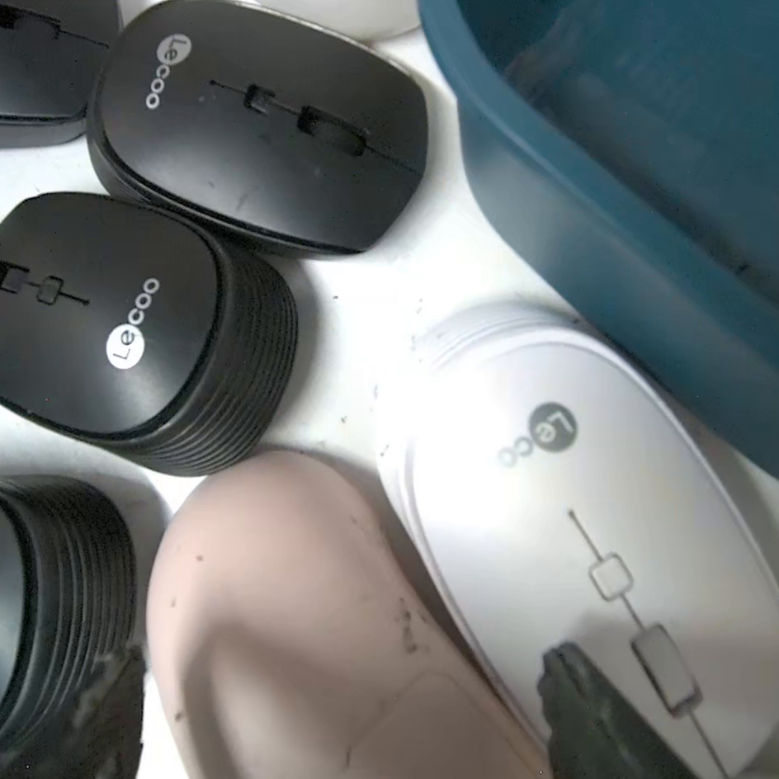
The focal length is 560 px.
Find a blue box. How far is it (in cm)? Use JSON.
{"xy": [587, 192], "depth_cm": 7.8}
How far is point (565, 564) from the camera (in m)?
0.105
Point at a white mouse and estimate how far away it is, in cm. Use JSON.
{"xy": [587, 520], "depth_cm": 10.5}
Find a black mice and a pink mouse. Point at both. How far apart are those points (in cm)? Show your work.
Black mice: pixel (257, 126), depth ≈ 13.6 cm
Pink mouse: pixel (314, 639), depth ≈ 10.4 cm
Gap across the image ≈ 10.3 cm
Depth gap = 13.6 − 10.4 = 3.2 cm
Total distance = √(gap across the image² + depth gap²) = √(10.3² + 3.2²) = 10.8 cm
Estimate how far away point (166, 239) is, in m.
0.133
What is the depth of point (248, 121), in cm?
13.6
